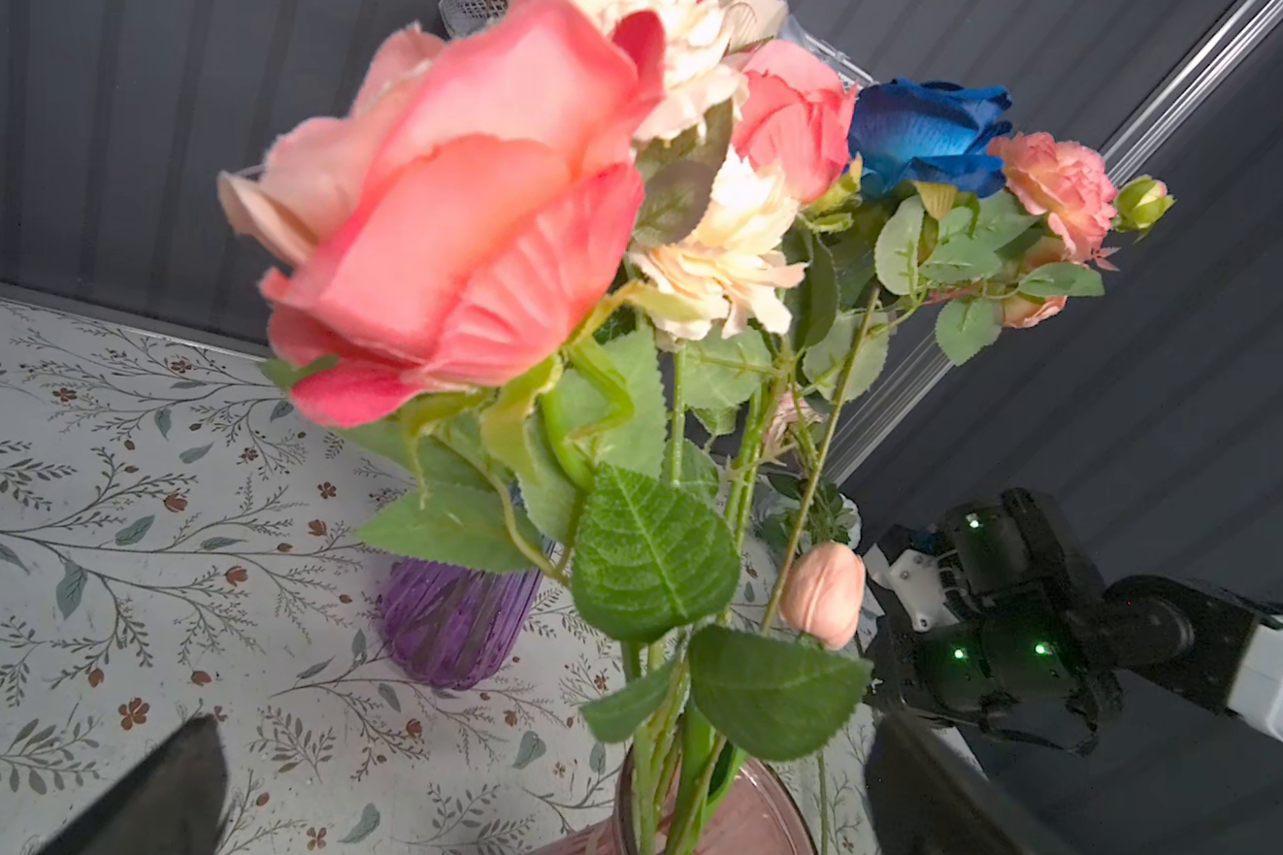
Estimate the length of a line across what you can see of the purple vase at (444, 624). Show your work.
True size ≈ 9.9 cm
Endpoints: (383, 620), (519, 631)
Size in the image = √((519 − 383)² + (631 − 620)²) = 136 px
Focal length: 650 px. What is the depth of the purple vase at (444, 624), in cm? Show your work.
Depth = focal length × true size / size in the image = 650 × 9.9 / 136 = 47.3 cm
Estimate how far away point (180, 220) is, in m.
0.597
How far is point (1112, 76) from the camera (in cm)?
71.8
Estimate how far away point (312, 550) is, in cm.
52.4
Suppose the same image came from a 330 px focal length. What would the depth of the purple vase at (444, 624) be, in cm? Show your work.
Depth = focal length × true size / size in the image = 330 × 9.9 / 136 = 24.0 cm
